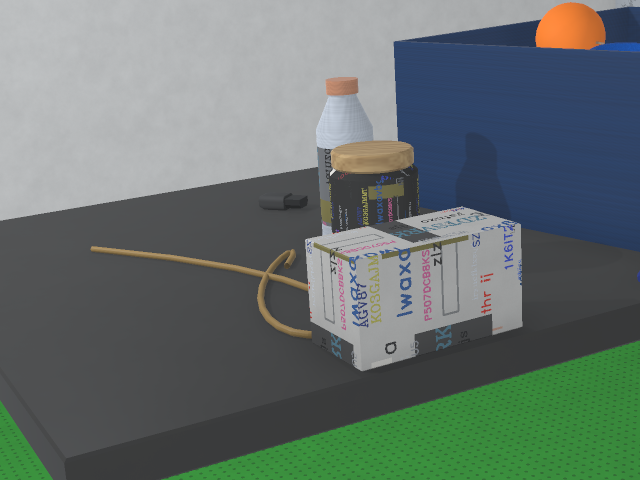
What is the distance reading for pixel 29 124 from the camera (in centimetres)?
333.3

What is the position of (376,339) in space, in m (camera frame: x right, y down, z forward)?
(0.037, 0.066, 0.726)

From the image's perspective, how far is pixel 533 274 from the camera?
0.904 metres

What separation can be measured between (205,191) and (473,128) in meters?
0.360

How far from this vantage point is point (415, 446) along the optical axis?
7.334 feet

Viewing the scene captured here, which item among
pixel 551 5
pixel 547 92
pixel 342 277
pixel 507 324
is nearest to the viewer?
pixel 342 277

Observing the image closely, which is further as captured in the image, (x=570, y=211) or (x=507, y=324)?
(x=570, y=211)

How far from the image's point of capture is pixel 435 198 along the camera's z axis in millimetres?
1126

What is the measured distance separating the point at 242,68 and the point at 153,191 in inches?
19.76

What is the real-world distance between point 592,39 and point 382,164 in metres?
0.394

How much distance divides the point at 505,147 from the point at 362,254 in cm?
36.6

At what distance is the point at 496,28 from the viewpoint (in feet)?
3.973

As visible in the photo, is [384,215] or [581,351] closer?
[581,351]

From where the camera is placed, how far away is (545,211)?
3.339 ft

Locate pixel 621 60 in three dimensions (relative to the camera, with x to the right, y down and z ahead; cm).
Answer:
(25.2, -15.0, 91.9)

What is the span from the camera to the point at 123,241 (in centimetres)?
108.7

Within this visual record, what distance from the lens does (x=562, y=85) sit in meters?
0.971
